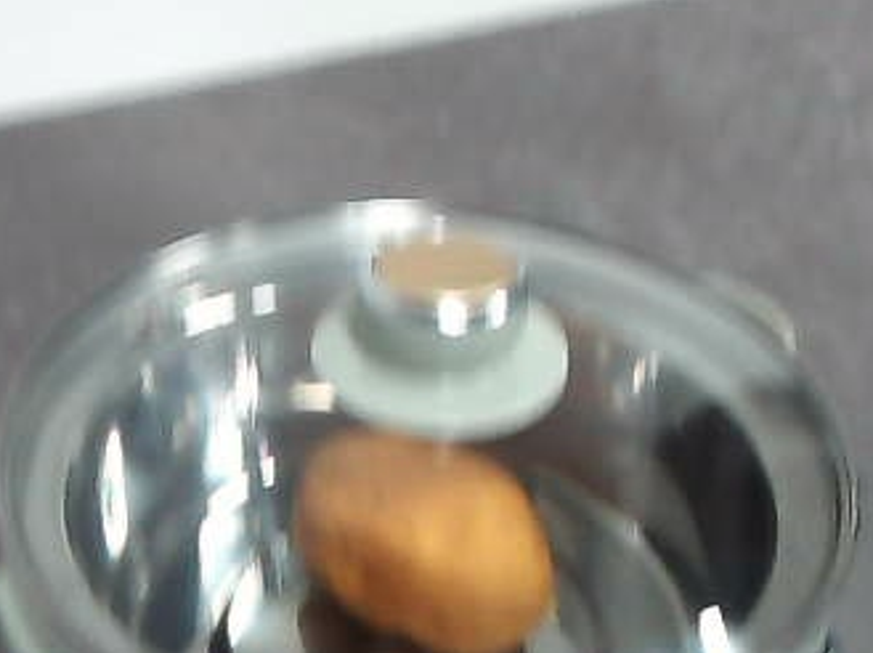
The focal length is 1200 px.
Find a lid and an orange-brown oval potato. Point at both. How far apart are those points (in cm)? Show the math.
Lid: at (659, 426), depth ≈ 40.0 cm
Orange-brown oval potato: at (423, 532), depth ≈ 37.2 cm
Offset across the image ≈ 8.6 cm
Depth offset = 40.0 − 37.2 = 2.8 cm
Total distance = √(offset across the image² + depth offset²) = √(8.6² + 2.8²) = 9.0 cm
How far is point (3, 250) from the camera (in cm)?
67.1
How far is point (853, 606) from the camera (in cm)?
47.9
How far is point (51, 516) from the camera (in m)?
0.334
